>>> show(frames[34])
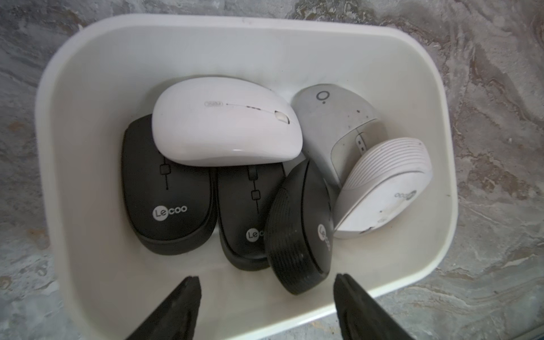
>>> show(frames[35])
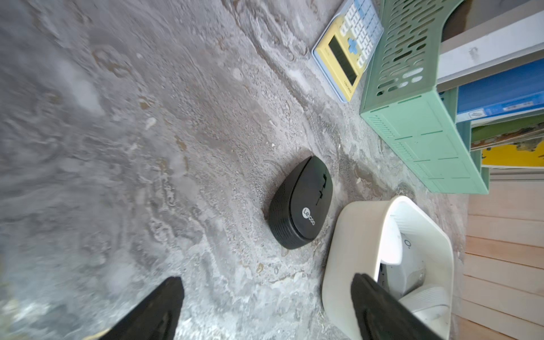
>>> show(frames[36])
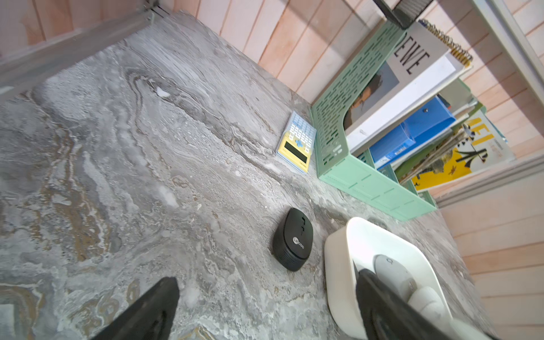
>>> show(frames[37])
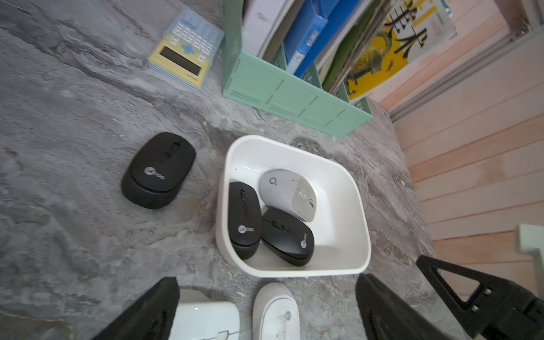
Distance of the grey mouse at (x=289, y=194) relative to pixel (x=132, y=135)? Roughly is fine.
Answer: 0.22 m.
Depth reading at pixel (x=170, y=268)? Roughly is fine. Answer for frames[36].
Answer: 0.21 m.
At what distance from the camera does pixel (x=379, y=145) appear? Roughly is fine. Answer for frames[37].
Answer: 0.60 m.
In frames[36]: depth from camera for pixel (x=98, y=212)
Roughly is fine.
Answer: 0.20 m.
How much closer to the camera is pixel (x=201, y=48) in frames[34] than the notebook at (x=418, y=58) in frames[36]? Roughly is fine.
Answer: 0.20 m.
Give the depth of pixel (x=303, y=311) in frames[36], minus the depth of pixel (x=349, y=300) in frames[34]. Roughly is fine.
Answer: 0.18 m.
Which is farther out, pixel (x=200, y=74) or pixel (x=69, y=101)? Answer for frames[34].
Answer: Pixel (x=200, y=74).
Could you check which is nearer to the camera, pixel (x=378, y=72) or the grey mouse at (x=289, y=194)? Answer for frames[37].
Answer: The grey mouse at (x=289, y=194).
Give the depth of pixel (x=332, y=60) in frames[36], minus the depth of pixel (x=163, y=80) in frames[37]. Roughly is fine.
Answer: 0.22 m.
